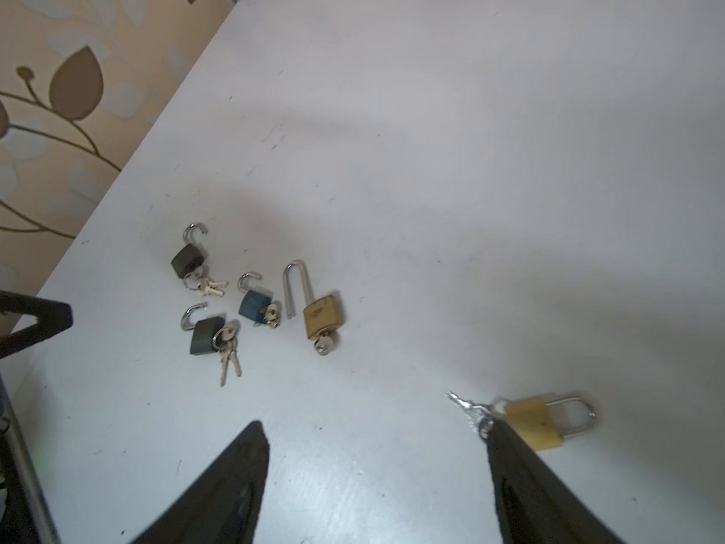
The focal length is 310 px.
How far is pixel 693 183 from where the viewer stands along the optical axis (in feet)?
0.60

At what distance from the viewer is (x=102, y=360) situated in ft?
1.24

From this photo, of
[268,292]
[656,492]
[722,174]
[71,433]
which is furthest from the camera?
[71,433]

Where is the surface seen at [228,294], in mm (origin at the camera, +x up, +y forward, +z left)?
(-22, 328, 138)

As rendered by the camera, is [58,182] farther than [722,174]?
Yes

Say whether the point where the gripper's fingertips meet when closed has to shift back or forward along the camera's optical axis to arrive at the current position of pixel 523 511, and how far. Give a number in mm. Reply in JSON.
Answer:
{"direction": "back", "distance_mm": 22}

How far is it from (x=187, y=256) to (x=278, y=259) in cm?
12.2

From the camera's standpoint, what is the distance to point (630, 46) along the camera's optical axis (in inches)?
9.12

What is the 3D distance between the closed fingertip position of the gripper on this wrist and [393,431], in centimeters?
13.2

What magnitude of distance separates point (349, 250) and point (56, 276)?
1.668ft

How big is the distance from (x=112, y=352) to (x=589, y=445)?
1.536 feet

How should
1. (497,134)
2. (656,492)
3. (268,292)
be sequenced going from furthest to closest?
(268,292) > (497,134) > (656,492)

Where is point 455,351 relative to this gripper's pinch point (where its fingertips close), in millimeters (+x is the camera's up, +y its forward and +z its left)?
(-4, 118, -63)

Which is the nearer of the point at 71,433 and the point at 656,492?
the point at 656,492

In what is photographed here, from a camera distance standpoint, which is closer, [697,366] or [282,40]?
[697,366]

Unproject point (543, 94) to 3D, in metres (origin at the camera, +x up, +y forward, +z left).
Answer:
(0.143, 0.250, -0.156)

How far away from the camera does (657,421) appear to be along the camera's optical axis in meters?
0.16

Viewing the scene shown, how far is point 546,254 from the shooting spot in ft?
0.68

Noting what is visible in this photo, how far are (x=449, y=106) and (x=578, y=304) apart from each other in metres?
0.20

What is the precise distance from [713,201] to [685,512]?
166 mm

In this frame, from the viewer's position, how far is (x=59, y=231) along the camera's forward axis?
21.90 inches

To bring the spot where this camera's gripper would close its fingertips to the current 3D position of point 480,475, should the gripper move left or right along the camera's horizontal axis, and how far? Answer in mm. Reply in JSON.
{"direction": "right", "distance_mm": 68}

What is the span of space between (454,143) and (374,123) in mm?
96

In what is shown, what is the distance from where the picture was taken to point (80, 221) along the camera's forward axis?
1.876ft

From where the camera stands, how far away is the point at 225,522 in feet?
0.26

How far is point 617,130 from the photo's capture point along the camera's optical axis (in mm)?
214

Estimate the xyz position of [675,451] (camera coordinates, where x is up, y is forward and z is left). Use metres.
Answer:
(-0.087, 0.151, -0.163)
